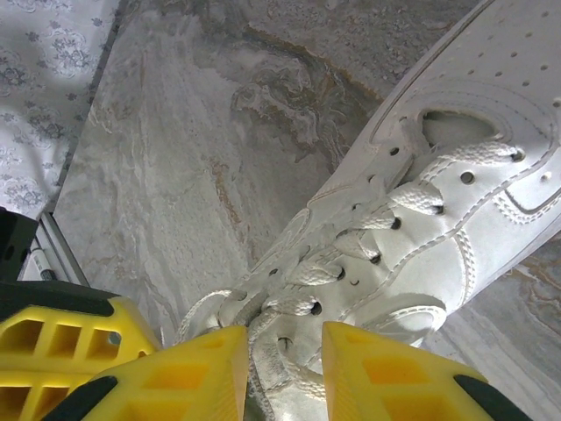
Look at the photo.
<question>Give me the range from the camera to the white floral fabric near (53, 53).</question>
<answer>about 0.482 meters</answer>
